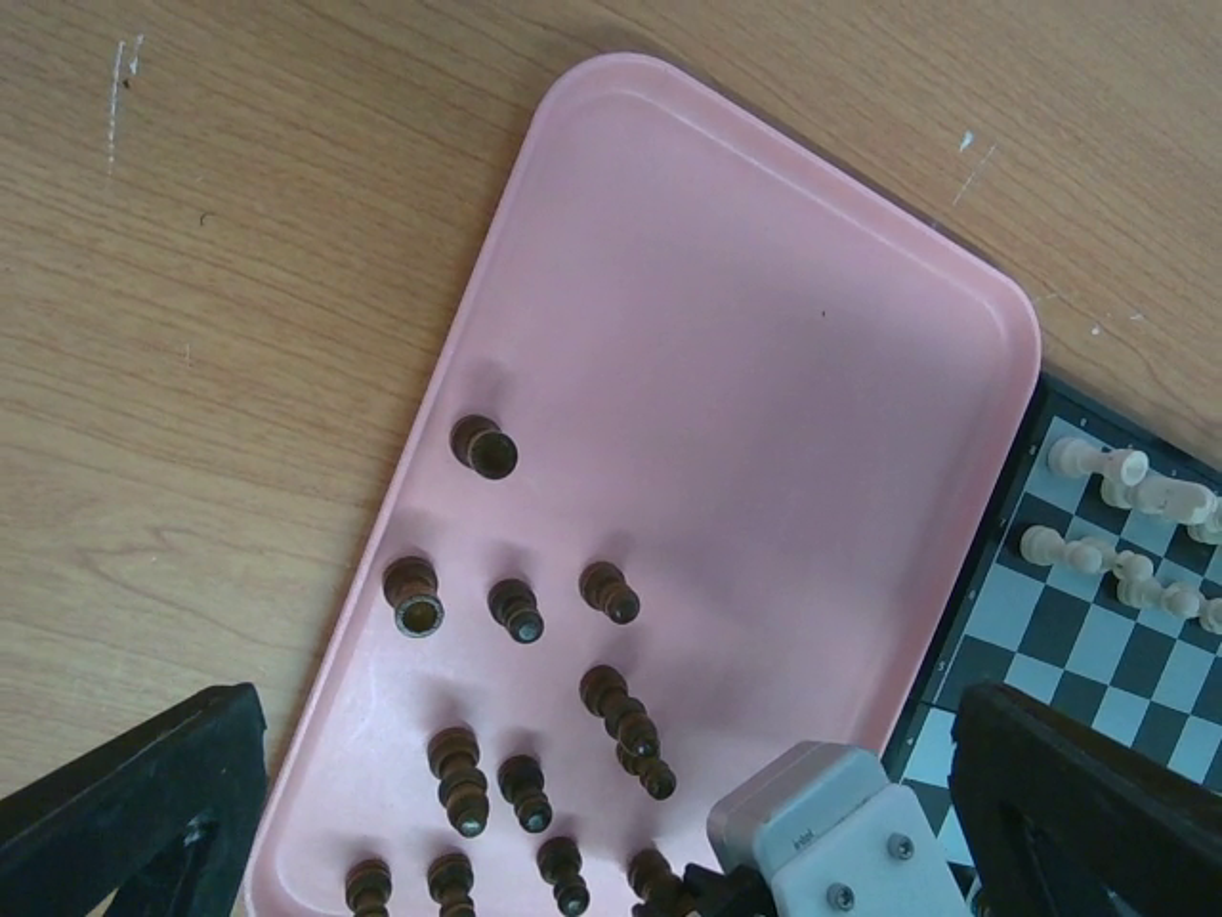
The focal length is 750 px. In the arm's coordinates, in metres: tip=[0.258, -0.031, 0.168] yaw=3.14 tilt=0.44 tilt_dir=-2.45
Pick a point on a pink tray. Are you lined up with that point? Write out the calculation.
Pink tray: pixel (757, 383)
Where the gripper would land: (444, 500)
Offset right in the image ≈ 0.112 m
Offset up in the image ≈ 0.035 m
Image right, in the arm's axes = (cos(yaw), sin(yaw)) = (cos(3.14), sin(3.14)) = (-1.000, 0.002)
Image up, in the arm's axes = (-sin(yaw), cos(yaw)) = (-0.002, -1.000)
Move = offset right × image right + offset up × image up = 0.112 × (-1.000, 0.002) + 0.035 × (-0.002, -1.000) = (-0.112, -0.035) m
Target = tip + move = (0.258, -0.031) + (-0.112, -0.035) = (0.146, -0.066) m
Distance to move = √((-0.112)² + (-0.035)²) = 0.117 m
Lined up (within 0.02 m)? 0.117 ≥ 0.02, so no
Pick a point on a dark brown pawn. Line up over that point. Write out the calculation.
Dark brown pawn: pixel (451, 749)
Where the gripper would land: (444, 500)
Offset right in the image ≈ -0.002 m
Offset up in the image ≈ -0.081 m
Image right, in the arm's axes = (cos(yaw), sin(yaw)) = (cos(3.14), sin(3.14)) = (-1.000, 0.002)
Image up, in the arm's axes = (-sin(yaw), cos(yaw)) = (-0.002, -1.000)
Move = offset right × image right + offset up × image up = -0.002 × (-1.000, 0.002) + (-0.081) × (-0.002, -1.000) = (0.002, 0.081) m
Target = tip + move = (0.258, -0.031) + (0.002, 0.081) = (0.260, 0.050) m
Distance to move = √(0.002² + 0.081²) = 0.081 m
Lined up already (within 0.02 m)? 0.081 ≥ 0.02, so no
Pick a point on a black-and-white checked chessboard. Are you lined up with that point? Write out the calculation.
Black-and-white checked chessboard: pixel (1135, 673)
Where the gripper would land: (444, 500)
Offset right in the image ≈ 0.309 m
Offset up in the image ≈ -0.102 m
Image right, in the arm's axes = (cos(yaw), sin(yaw)) = (cos(3.14), sin(3.14)) = (-1.000, 0.002)
Image up, in the arm's axes = (-sin(yaw), cos(yaw)) = (-0.002, -1.000)
Move = offset right × image right + offset up × image up = 0.309 × (-1.000, 0.002) + (-0.102) × (-0.002, -1.000) = (-0.309, 0.103) m
Target = tip + move = (0.258, -0.031) + (-0.309, 0.103) = (-0.051, 0.072) m
Distance to move = √((-0.309)² + 0.103²) = 0.326 m
Lined up (within 0.02 m)? 0.326 ≥ 0.02, so no
